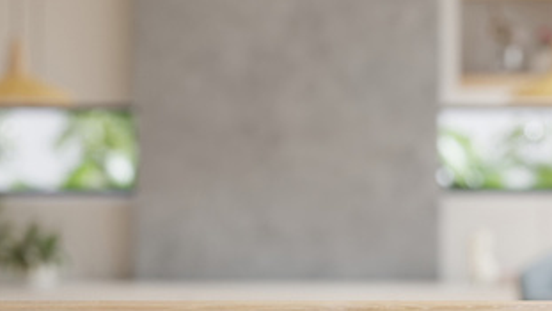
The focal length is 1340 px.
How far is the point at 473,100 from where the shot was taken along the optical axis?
7.55 metres

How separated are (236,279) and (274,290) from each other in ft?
1.10

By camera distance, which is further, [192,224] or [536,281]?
[192,224]

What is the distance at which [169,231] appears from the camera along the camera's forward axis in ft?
24.5

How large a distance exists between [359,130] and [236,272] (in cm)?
104

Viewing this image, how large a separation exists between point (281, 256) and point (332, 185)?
0.49 metres

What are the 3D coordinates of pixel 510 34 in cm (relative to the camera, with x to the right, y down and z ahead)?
(136, -70, 780)

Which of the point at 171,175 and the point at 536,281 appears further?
the point at 171,175

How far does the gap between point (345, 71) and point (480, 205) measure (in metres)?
1.10

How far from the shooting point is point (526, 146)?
7855 mm

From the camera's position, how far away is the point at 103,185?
25.4ft

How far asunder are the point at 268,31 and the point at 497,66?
4.68 feet

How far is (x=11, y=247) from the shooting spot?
7473 mm

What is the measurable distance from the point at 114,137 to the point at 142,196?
1.53ft

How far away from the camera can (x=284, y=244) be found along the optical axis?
746 centimetres

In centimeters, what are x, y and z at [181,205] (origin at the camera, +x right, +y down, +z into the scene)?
(-52, 28, 747)

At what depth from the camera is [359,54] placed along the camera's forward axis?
7382 millimetres

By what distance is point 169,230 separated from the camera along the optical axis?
7472mm

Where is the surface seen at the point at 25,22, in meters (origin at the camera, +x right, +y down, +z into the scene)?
(-1.41, -0.75, 7.55)

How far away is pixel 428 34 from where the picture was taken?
24.1 ft
